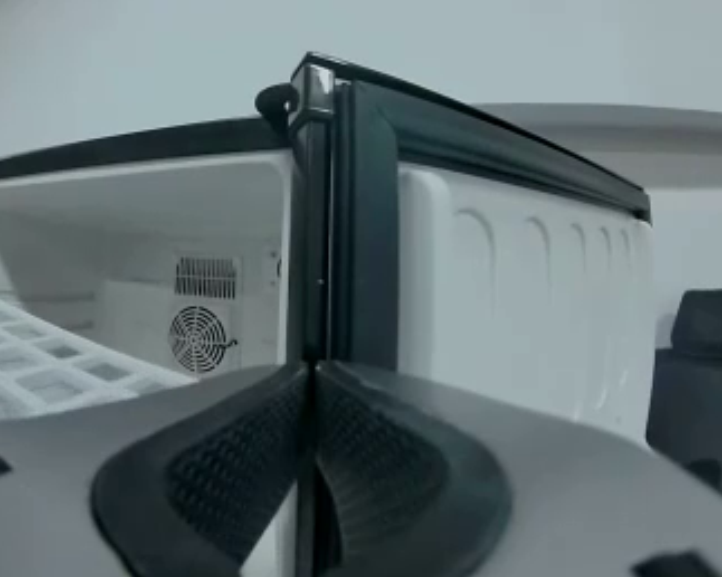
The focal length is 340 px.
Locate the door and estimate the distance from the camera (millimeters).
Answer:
[521,285], 199 millimeters

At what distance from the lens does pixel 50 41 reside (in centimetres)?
74.4

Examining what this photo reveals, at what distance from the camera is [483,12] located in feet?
2.06

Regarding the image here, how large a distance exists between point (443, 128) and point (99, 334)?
523 mm

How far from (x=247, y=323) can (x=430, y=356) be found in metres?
0.30

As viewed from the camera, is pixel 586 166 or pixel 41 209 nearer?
pixel 586 166

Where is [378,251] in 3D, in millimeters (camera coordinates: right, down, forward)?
(6, -13, 120)

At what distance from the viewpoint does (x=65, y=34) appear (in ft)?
2.40

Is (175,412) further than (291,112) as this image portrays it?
No

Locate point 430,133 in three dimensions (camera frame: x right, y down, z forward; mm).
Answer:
(30, -63, 130)

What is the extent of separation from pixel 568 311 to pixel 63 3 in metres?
1.83

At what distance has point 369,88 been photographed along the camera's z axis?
11.3 centimetres

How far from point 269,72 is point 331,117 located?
76.0cm

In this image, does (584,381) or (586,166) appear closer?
(586,166)

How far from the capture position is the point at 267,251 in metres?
0.38

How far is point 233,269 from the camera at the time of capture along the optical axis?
38.9cm

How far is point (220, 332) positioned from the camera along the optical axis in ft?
1.28

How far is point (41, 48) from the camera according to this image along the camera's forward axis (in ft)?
2.46
